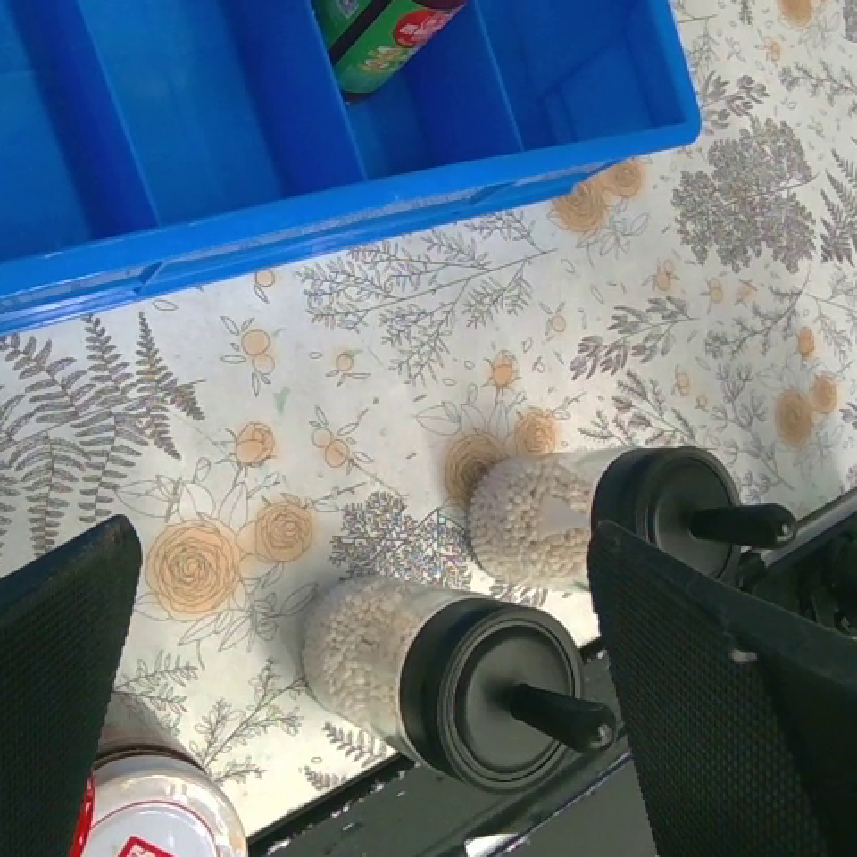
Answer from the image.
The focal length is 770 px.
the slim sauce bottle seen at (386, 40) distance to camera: 300 mm.
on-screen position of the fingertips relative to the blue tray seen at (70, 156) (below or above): Below.
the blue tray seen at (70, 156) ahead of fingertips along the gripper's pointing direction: 192 mm.
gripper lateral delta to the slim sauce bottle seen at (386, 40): Right 6 mm.
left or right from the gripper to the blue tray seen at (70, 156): Left.
